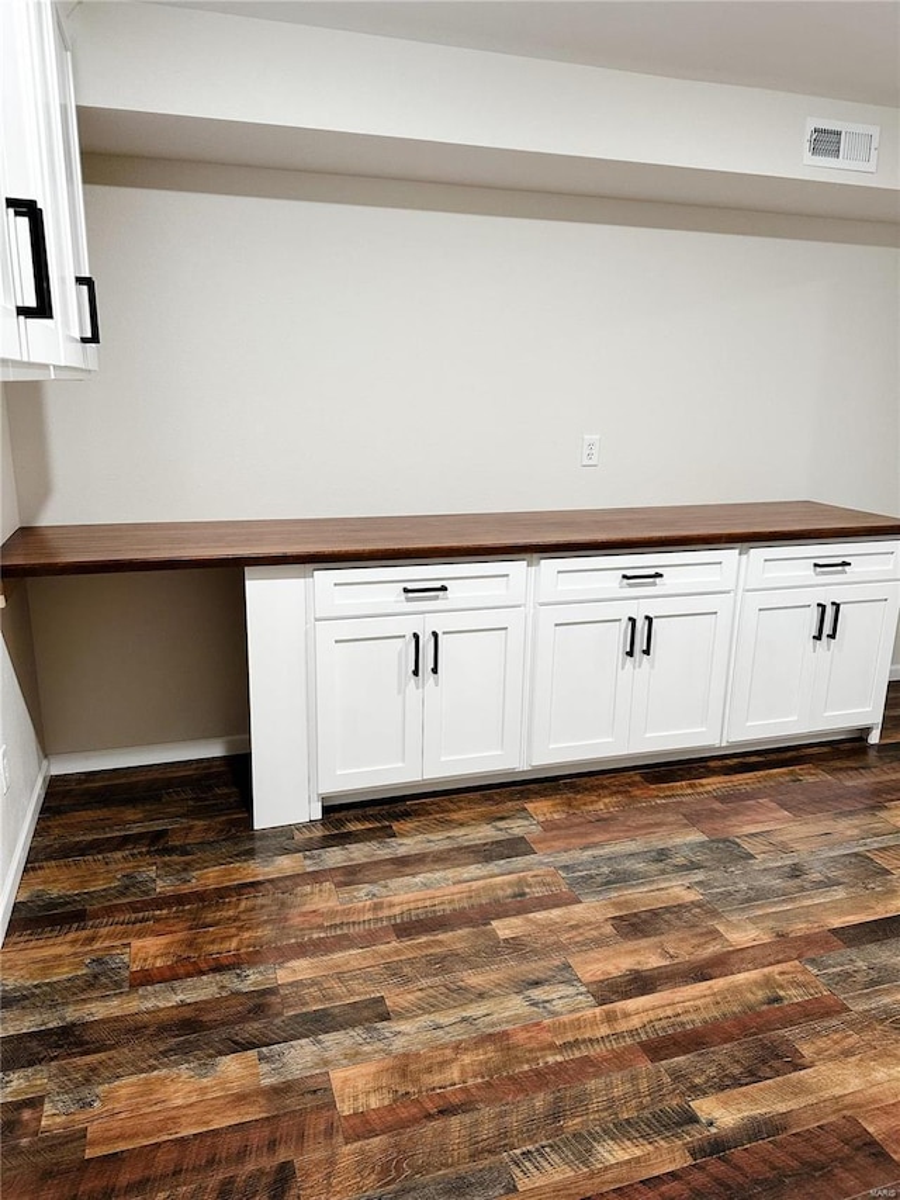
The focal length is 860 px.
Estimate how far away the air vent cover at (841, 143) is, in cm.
292.4
